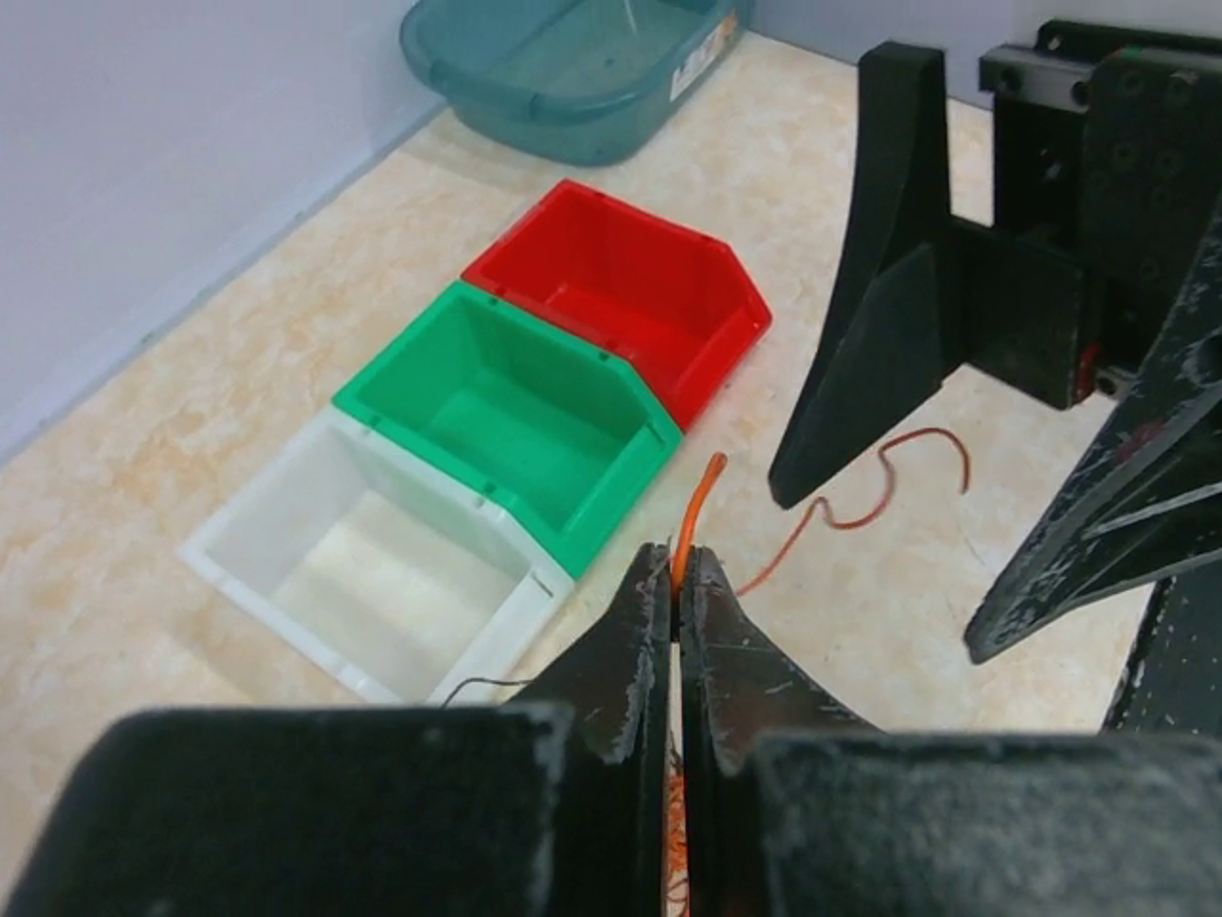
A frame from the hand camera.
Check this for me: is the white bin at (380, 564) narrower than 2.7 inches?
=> No
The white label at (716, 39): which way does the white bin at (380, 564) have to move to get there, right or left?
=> right
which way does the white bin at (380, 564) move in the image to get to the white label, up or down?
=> up
